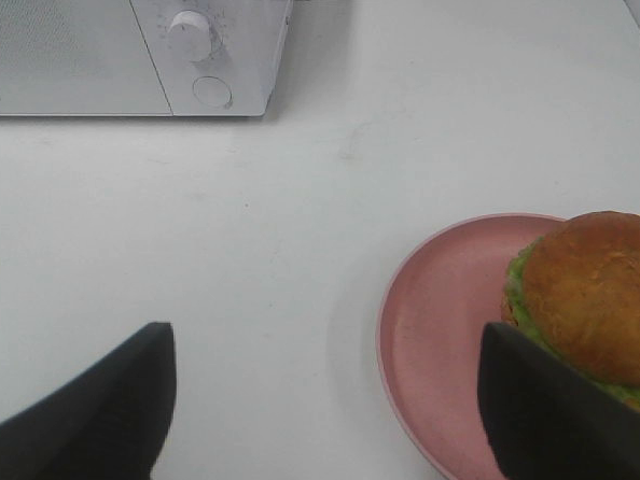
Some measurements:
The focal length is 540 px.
camera range to point (258, 109) (inches): 20
the round pink plate @ (442, 338)/the burger @ (597, 296) farther from lens: round pink plate
sensor-to-point (592, 342) distance (inches): 11
depth reading for point (363, 47) (inches): 24
